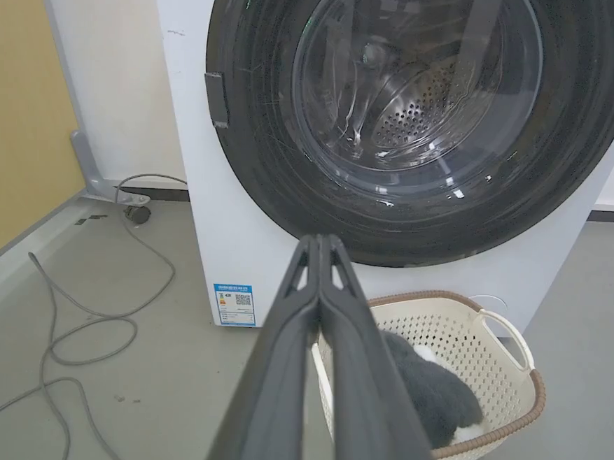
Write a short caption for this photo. Gripper over a laundry basket by a washing machine
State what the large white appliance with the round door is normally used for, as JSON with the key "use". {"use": "washing clothes"}
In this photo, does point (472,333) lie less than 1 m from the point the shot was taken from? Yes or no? yes
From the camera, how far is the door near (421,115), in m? The distance from the camera to the door near (421,115) is 0.474 m.
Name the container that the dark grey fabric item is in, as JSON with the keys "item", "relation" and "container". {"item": "dark grey fabric item", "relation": "in", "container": "cream basket"}
